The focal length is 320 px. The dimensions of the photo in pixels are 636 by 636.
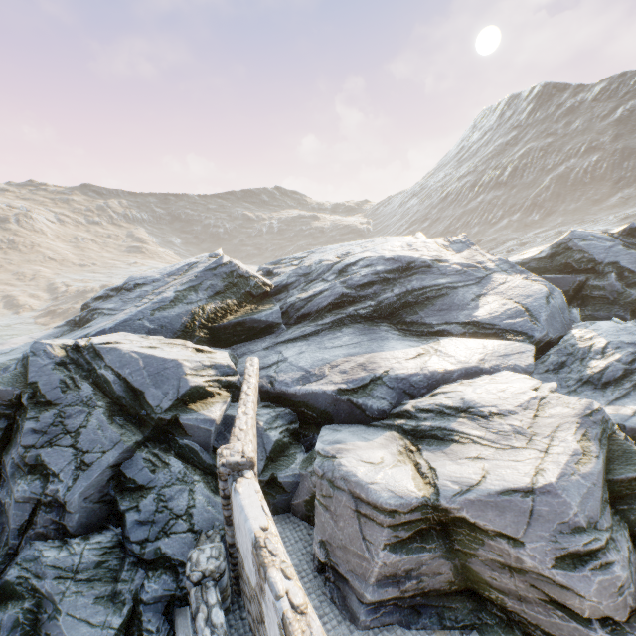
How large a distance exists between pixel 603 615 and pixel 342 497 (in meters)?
4.42

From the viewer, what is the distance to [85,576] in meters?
6.43

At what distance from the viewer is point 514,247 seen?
57969 mm

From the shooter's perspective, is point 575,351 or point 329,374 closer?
point 329,374

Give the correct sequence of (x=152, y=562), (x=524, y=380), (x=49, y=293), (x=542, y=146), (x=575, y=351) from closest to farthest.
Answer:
(x=152, y=562)
(x=524, y=380)
(x=575, y=351)
(x=49, y=293)
(x=542, y=146)

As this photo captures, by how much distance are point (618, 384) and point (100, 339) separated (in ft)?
56.3

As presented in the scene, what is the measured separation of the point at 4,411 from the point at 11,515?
2.98 meters

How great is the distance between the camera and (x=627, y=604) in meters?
4.90

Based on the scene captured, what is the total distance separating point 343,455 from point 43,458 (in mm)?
6931

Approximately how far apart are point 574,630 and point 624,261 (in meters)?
18.1

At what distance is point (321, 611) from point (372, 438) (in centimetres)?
373

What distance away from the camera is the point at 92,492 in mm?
7129

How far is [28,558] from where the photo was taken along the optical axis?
21.6 ft

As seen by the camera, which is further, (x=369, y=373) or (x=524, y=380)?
(x=369, y=373)

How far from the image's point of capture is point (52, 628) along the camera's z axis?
5.90 meters

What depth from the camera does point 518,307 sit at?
1349cm

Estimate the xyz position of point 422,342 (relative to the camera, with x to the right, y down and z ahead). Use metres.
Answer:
(4.17, 0.97, 12.64)

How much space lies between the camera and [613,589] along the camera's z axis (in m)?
4.84

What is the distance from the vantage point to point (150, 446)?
27.0 ft

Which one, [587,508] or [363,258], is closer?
[587,508]

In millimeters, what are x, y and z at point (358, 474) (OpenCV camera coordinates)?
(890, 3463, 7035)

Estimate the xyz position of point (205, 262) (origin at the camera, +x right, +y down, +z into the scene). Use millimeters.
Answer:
(-5996, -2932, 16906)

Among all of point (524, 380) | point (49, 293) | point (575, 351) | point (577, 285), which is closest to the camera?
point (524, 380)
